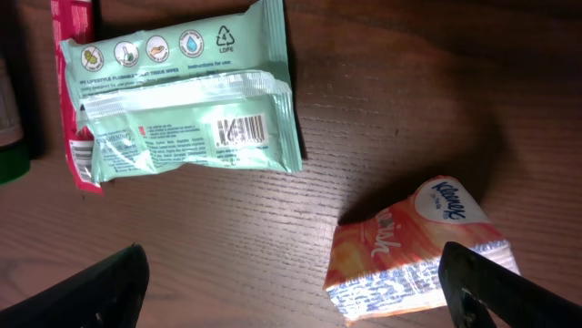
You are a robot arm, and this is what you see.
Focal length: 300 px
the camera and pixel 499,15 less than 6 cm apart?

No.

depth of pixel 14,252
Measure in cm. Just the number.

27.0

How far from the camera would you say pixel 300,307 is, in cm? Just the number.

20.1

